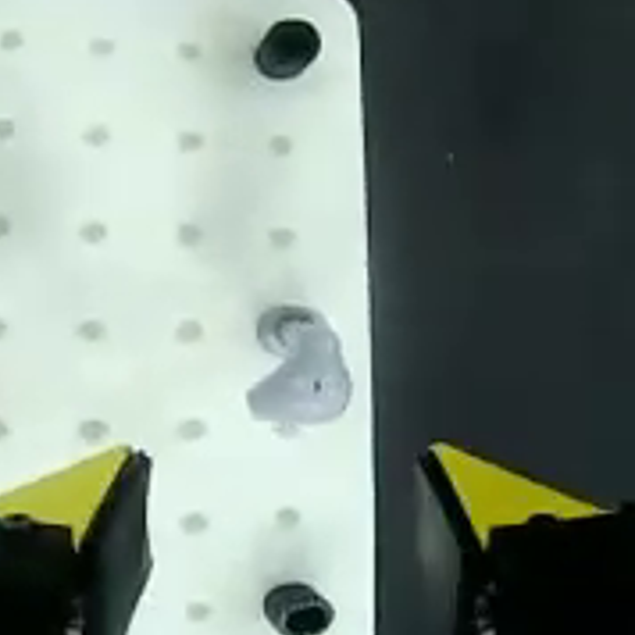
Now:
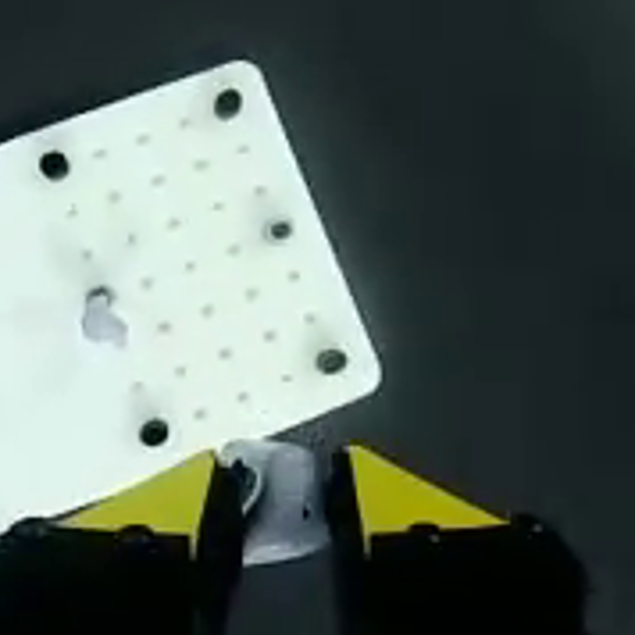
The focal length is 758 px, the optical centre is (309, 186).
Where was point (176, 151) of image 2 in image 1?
[154, 96]
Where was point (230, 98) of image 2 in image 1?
[296, 39]
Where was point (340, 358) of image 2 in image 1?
[320, 597]
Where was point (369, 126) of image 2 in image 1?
[496, 192]
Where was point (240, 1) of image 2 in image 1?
out of view
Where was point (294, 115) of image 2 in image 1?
[383, 121]
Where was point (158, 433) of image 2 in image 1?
out of view
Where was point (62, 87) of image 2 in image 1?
out of view
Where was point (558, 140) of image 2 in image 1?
out of view
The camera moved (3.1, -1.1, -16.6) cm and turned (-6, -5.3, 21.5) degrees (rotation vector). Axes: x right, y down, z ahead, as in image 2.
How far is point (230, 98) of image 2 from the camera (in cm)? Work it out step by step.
In image 1: (296, 39)
Lens distortion: small
Corrected for the turn = (296, 39) rotated by (6, 5.3, -21.5) degrees = (296, -41)
Disparity in y = -41 - 98 = -139 px
Pixels from centre = -41 - 186 = -227 px
Depth = (focal length × move down - pixels from centre × move ahead) / disparity = (758 × (-1.1) - (-227) × (-16.6)) / (-139) = (-833.8 - 3768.2) / (-139) = -4602 / (-139) = 33.1 cm
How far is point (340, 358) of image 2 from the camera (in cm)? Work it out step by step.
In image 1: (320, 597)
Lens distortion: too large to triangulate
Depth by eye ≈ 31.2 cm
